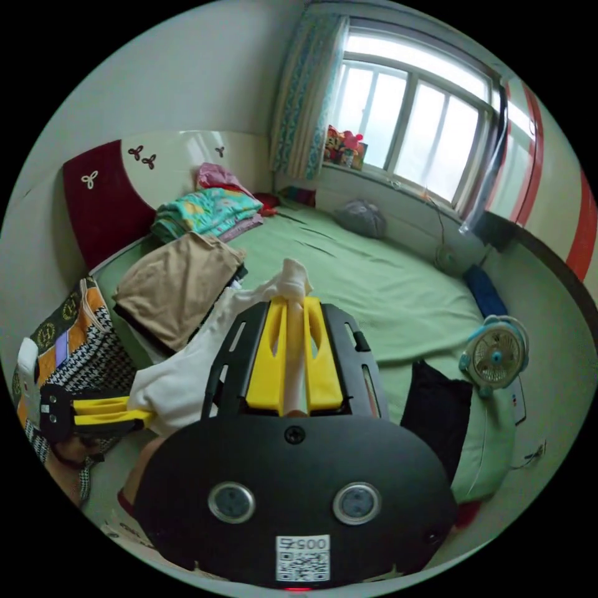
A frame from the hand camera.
Let me know the depth of the spot at pixel (355, 213). Give it in centimeters. Roughly is fine.
132
whats closer to the camera the spot at pixel (400, 393) or the spot at pixel (383, 353)
spot at pixel (400, 393)
Distance of the spot at pixel (352, 166) from the lens (centimeters)? Roughly is fine.
135
